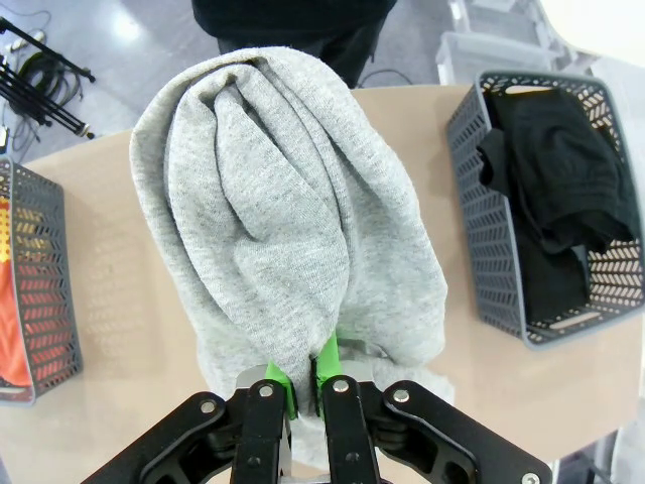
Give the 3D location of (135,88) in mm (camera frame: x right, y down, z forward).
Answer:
(-800, -698, 1321)

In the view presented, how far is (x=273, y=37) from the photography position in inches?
20.22

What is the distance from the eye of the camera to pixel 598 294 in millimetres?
425

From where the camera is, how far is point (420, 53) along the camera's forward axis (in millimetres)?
1395

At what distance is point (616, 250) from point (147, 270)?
0.63 m

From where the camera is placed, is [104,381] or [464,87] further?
[464,87]

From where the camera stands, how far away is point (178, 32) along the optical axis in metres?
1.34

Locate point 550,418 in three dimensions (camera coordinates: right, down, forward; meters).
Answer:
(0.349, 0.257, 0.444)

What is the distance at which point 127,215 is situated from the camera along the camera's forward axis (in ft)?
1.44

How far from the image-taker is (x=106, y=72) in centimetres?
132.3

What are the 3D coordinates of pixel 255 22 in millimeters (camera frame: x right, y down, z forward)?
(-101, -345, 473)

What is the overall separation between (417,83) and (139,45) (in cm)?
124.7

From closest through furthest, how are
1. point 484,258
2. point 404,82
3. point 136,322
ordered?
point 484,258
point 136,322
point 404,82

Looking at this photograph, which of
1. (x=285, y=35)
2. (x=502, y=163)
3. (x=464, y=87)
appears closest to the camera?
(x=502, y=163)

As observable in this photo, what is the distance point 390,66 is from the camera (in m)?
1.39

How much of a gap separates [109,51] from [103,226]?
4.751ft

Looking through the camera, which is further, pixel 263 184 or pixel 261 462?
pixel 263 184

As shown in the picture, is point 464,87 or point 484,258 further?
point 464,87

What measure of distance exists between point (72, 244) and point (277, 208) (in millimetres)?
466

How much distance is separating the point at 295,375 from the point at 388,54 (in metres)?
1.57

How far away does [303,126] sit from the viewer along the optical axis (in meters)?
0.11

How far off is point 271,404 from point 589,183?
353 mm

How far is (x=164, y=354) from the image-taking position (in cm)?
43.2
